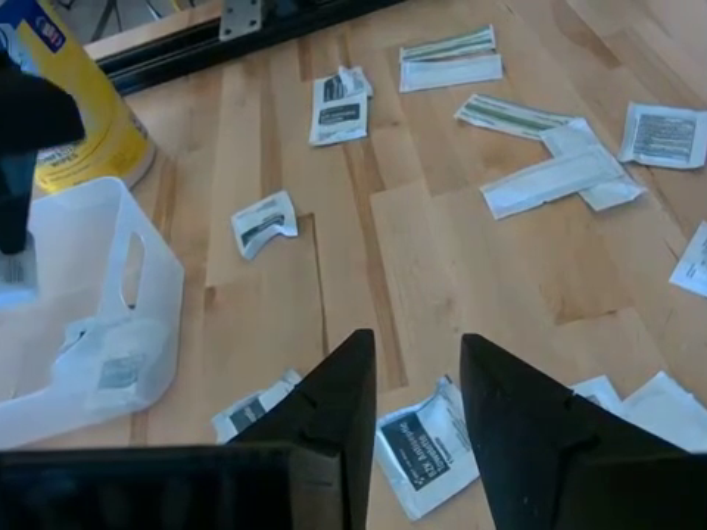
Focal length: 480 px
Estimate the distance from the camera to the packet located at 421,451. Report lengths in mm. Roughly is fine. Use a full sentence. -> The z-distance from the camera to the packet located at 421,451 is 241 millimetres.
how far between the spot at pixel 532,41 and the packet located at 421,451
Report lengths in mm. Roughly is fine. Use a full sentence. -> Measured in 3D, the distance from the spot at pixel 532,41 to the packet located at 421,451 is 365 millimetres.
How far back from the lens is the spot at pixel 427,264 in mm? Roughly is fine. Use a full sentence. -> In camera coordinates, the spot at pixel 427,264 has a depth of 310 millimetres.
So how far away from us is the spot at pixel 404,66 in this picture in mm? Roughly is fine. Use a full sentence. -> The scene depth at the spot at pixel 404,66 is 449 millimetres.
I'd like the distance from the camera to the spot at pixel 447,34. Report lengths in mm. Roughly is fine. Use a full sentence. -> Looking through the camera, the spot at pixel 447,34 is about 461 millimetres away.
